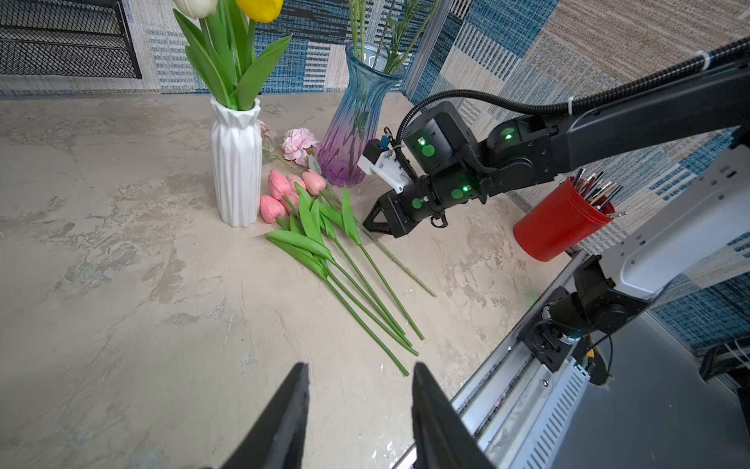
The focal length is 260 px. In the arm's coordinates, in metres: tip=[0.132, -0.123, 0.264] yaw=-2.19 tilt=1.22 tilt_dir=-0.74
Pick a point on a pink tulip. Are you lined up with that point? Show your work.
Pink tulip: pixel (272, 209)
Going straight down, the gripper lands at: (290, 444)
Error right in the image ≈ -0.080 m
Error up in the image ≈ 0.267 m
Image right, in the arm's axes = (cos(yaw), sin(yaw)) = (cos(-2.19), sin(-2.19)) = (-0.580, -0.814)
Image up, in the arm's axes = (-sin(yaw), cos(yaw)) = (0.814, -0.580)
Move = error right · image right + error up · image up = -0.080 · (-0.580, -0.814) + 0.267 · (0.814, -0.580) = (0.264, -0.090) m
Target = tip + move = (0.132, -0.123) + (0.264, -0.090) = (0.396, -0.213) m
Distance to move = √(0.264² + (-0.090)²) = 0.279 m
Lined up (within 0.02 m)? 0.279 ≥ 0.02, so no
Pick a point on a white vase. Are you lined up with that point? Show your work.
White vase: pixel (235, 131)
Going straight down, the gripper lands at: (290, 444)
Error right in the image ≈ -0.121 m
Error up in the image ≈ 0.246 m
Image right, in the arm's axes = (cos(yaw), sin(yaw)) = (cos(-2.19), sin(-2.19)) = (-0.580, -0.814)
Image up, in the arm's axes = (-sin(yaw), cos(yaw)) = (0.814, -0.580)
Move = error right · image right + error up · image up = -0.121 · (-0.580, -0.814) + 0.246 · (0.814, -0.580) = (0.270, -0.044) m
Target = tip + move = (0.132, -0.123) + (0.270, -0.044) = (0.402, -0.167) m
Distance to move = √(0.270² + (-0.044)²) = 0.274 m
Lined up (within 0.02 m)? 0.274 ≥ 0.02, so no
